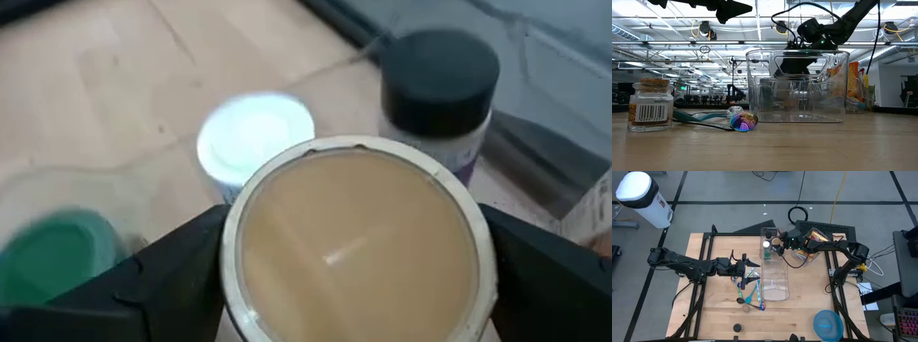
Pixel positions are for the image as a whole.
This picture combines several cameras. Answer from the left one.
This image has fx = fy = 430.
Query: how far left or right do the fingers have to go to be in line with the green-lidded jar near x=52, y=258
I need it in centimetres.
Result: 9.4 centimeters left
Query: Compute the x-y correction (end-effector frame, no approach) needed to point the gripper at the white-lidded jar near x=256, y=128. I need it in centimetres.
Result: 3.0 centimeters left and 0.7 centimeters up
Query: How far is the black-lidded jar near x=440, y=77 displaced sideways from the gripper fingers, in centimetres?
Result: 3.8 centimeters right
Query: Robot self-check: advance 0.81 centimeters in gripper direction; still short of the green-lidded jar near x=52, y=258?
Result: yes
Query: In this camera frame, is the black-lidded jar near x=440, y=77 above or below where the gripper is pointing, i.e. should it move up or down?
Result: up
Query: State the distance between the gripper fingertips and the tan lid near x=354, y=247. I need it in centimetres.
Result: approx. 1.7 centimeters
